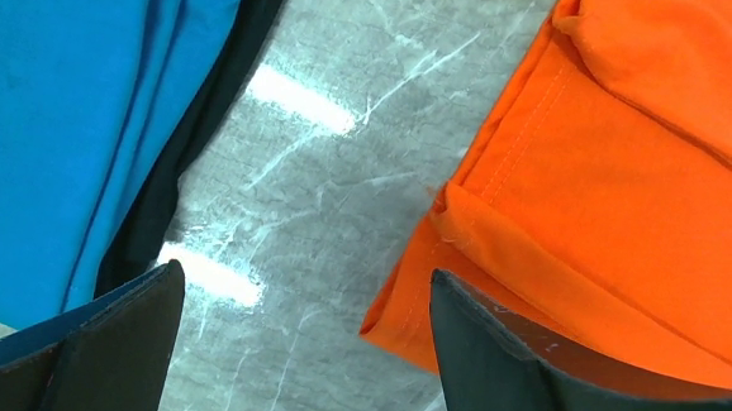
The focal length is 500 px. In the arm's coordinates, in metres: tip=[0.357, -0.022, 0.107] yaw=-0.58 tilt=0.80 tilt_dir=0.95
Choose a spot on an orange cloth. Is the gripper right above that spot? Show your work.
Orange cloth: pixel (584, 210)
Spot straight below the gripper: (307, 239)
Offset right in the image ≈ 0.133 m
Offset up in the image ≈ 0.016 m
Image right, in the arm's axes = (cos(yaw), sin(yaw)) = (cos(-0.58), sin(-0.58)) = (0.836, -0.548)
Image up, in the arm's axes = (-sin(yaw), cos(yaw)) = (0.548, 0.836)
Move = offset right × image right + offset up × image up = 0.133 × (0.836, -0.548) + 0.016 × (0.548, 0.836) = (0.120, -0.060) m
Target = tip + move = (0.357, -0.022) + (0.120, -0.060) = (0.477, -0.082) m
Length of the move = √(0.120² + (-0.060)²) = 0.134 m
Lined up (within 0.02 m)? 0.134 ≥ 0.02, so no
